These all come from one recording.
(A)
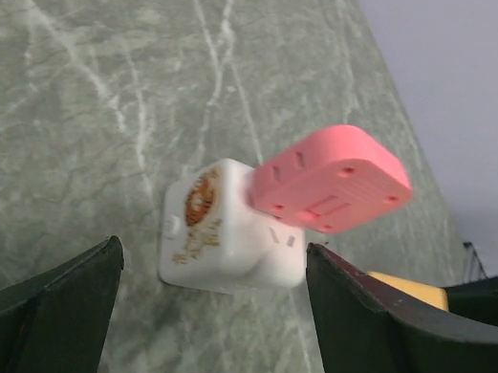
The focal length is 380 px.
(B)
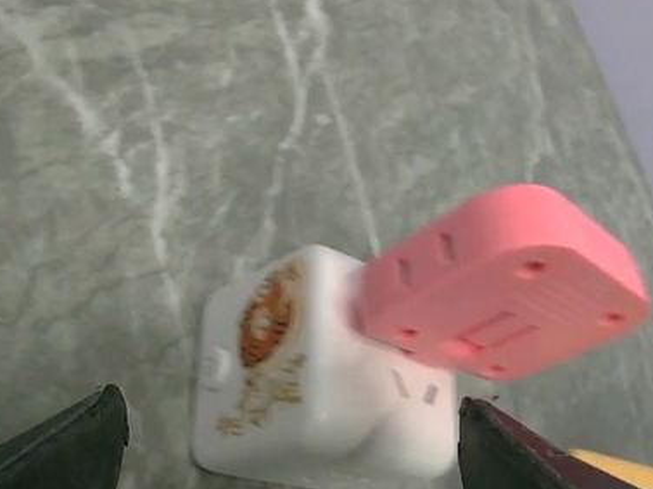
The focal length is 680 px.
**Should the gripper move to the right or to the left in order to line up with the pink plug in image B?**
Right.

